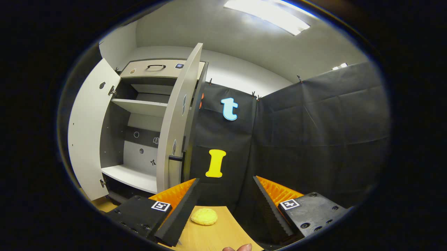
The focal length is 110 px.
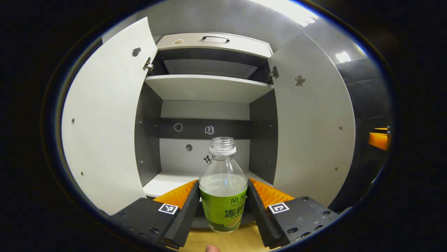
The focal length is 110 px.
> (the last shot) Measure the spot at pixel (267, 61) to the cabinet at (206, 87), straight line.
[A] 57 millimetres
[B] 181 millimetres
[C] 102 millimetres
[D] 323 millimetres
D
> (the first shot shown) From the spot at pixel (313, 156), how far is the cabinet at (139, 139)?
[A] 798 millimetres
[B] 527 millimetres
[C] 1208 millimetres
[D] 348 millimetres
C
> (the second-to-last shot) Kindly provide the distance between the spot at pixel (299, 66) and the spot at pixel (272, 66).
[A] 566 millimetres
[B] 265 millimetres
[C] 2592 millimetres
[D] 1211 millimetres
A
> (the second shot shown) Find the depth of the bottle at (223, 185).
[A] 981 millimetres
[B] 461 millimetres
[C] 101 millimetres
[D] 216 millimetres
C
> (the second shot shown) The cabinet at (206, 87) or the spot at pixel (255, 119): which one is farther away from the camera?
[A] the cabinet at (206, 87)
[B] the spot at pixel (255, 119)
B
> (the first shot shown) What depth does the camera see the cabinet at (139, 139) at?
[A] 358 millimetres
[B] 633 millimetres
B
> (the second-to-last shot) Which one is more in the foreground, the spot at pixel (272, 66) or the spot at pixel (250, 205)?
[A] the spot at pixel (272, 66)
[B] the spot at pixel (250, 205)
B
